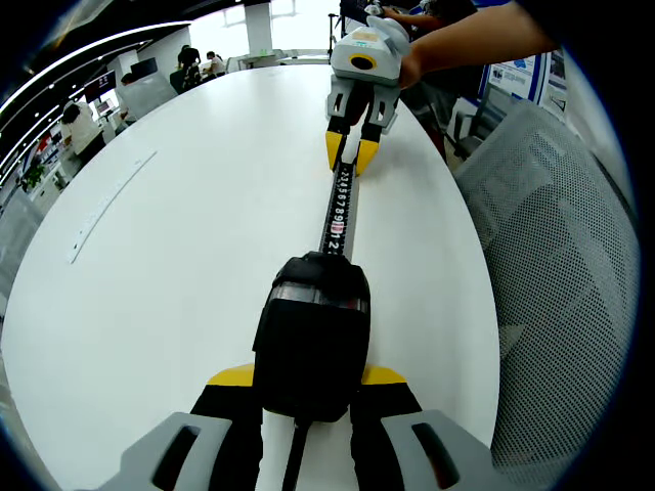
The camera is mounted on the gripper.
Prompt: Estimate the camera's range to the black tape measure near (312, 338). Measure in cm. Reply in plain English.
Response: From the viewpoint of this photo, the black tape measure near (312, 338) is 7.7 centimetres away.

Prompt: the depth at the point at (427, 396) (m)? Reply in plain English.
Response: The distance from the camera to the point at (427, 396) is 0.125 metres.

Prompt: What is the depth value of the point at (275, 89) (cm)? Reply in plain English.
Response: From the lens, the point at (275, 89) is about 55.0 centimetres away.

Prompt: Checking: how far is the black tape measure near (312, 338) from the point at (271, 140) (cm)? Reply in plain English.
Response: The distance from the black tape measure near (312, 338) to the point at (271, 140) is 33.6 centimetres.

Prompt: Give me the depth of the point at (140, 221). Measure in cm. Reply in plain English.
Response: From the viewpoint of this photo, the point at (140, 221) is 22.5 centimetres away.

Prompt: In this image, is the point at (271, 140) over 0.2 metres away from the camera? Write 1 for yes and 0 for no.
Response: 1

